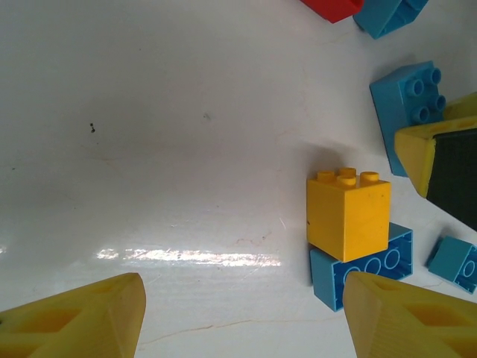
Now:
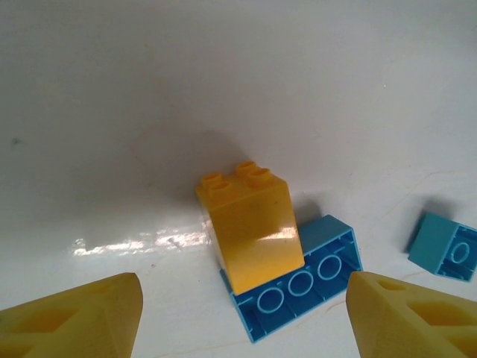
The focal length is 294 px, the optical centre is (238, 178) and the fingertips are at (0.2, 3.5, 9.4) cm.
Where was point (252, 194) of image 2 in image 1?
[370, 186]
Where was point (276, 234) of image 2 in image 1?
[377, 220]
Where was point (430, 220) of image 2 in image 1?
[447, 241]
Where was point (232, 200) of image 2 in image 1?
[358, 187]
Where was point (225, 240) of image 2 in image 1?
[348, 216]
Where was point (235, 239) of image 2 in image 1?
[353, 216]
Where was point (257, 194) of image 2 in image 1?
[373, 187]
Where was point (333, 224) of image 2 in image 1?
[396, 227]
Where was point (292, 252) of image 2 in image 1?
[382, 237]
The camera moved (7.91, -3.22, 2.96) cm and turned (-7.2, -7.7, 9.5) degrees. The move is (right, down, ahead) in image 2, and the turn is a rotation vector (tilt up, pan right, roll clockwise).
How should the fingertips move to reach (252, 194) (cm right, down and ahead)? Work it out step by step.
Match in image 1: (370, 186)
Lens distortion: small
Corrected for the turn = (370, 186) rotated by (7.2, 7.7, -9.5) degrees = (419, 121)
Parallax in x = 419 - 252 = 167 px
Pixels from centre = 419 - 238 = 181 px
Depth = (focal length × move right - pixels from centre × move ahead) / parallax = (294 × 7.91 - 181 × 2.96) / 167 = (2325.54 - 535.76) / 167 = 1789.78 / 167 = 10.7 cm
Right of the camera = (x - centre x) × depth / focal length = (252 - 238) × 10.7 / 294 = 0.5 cm
Down from the camera = (y - centre y) × depth / focal length = (194 - 178) × 10.7 / 294 = 0.6 cm
From the fingertips = (right, down, depth) - fingertips = (0.5, 0.6, 10.7) - (0.2, 3.5, 9.4) = (0.3, -2.9, 1.3) cm
Between the fingers? no
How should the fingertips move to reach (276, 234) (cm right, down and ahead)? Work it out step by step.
Match in image 1: (377, 220)
Lens distortion: small
Corrected for the turn = (377, 220) rotated by (7.2, 7.7, -9.5) degrees = (430, 156)
Parallax in x = 430 - 276 = 154 px
Pixels from centre = 430 - 238 = 192 px
Depth = (focal length × move right - pixels from centre × move ahead) / parallax = (294 × 7.91 - 192 × 2.96) / 154 = (2325.54 - 568.32) / 154 = 1757.22 / 154 = 11.4 cm
Right of the camera = (x - centre x) × depth / focal length = (276 - 238) × 11.4 / 294 = 1.5 cm
Down from the camera = (y - centre y) × depth / focal length = (234 - 178) × 11.4 / 294 = 2.2 cm
From the fingertips = (right, down, depth) - fingertips = (1.5, 2.2, 11.4) - (0.2, 3.5, 9.4) = (1.3, -1.3, 2.0) cm
Between the fingers? no
